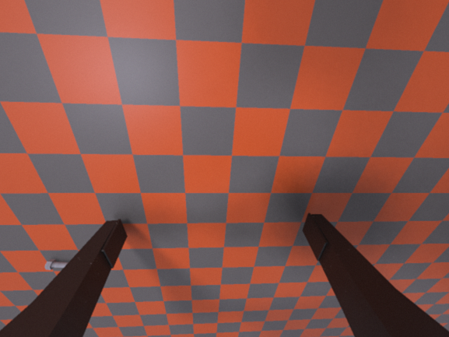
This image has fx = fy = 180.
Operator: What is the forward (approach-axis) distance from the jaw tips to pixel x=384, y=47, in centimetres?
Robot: 0.6
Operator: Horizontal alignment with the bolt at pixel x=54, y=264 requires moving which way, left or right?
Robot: left
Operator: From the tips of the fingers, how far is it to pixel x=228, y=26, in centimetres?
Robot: 8.7
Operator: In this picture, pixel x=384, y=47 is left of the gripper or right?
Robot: right
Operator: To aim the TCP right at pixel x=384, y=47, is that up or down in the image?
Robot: up
